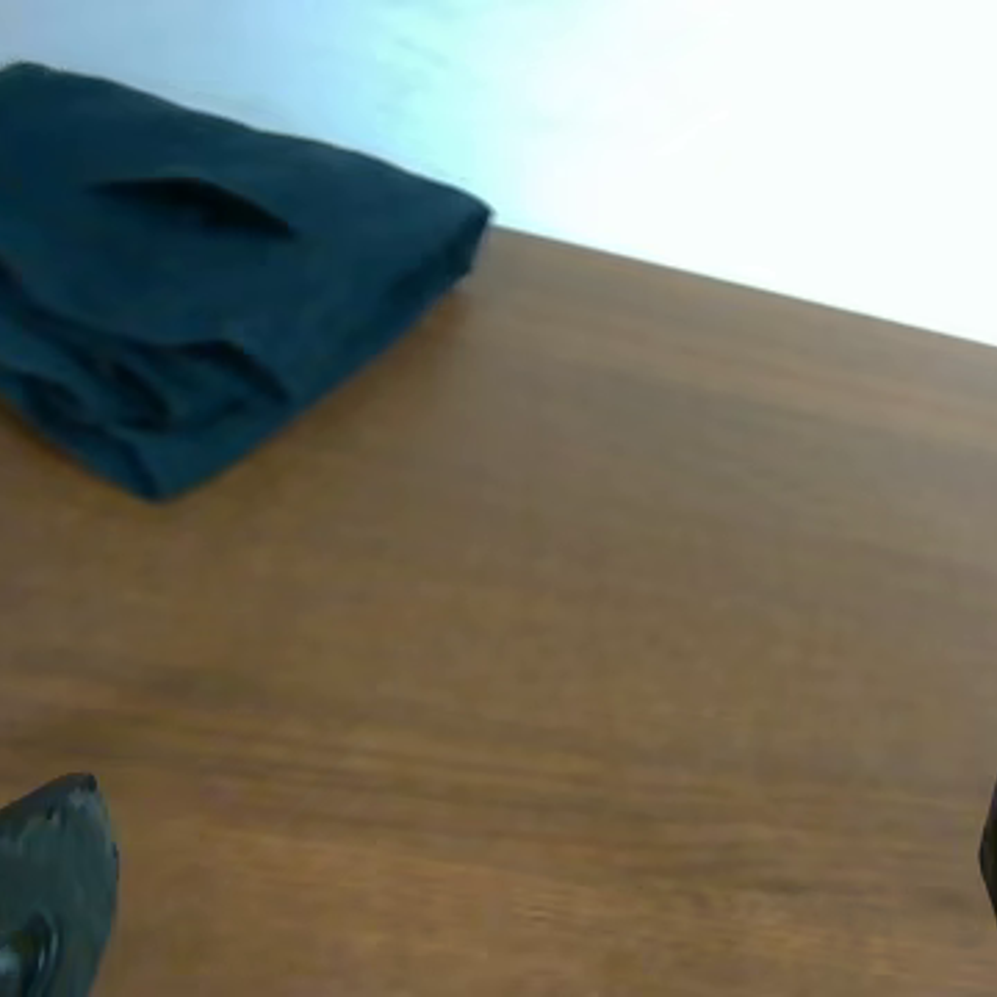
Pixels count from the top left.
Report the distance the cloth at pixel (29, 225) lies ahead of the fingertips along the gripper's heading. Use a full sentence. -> The remaining forward travel before the fingers are even with the cloth at pixel (29, 225) is 29.0 cm.
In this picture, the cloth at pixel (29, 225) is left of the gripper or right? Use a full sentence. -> With the gripper as reference, the cloth at pixel (29, 225) sits to the left.
